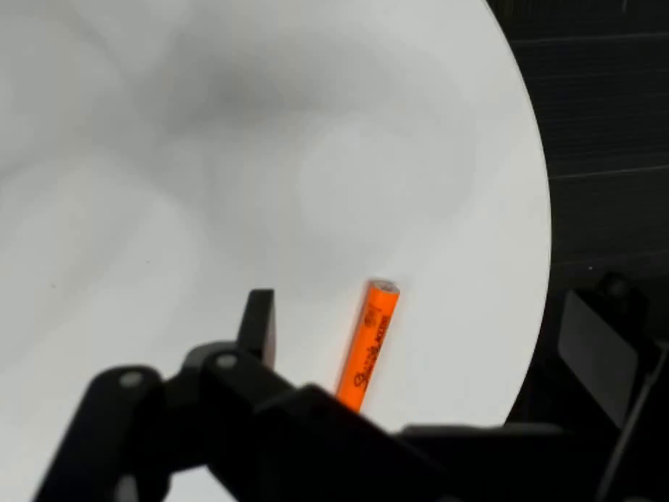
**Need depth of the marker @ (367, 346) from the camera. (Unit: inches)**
13

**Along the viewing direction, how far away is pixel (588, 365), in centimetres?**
15

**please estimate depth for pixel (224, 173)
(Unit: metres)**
0.29

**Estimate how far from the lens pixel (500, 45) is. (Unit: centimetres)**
30

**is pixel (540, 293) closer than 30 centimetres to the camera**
No

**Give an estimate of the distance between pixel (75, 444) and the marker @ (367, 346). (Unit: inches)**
10

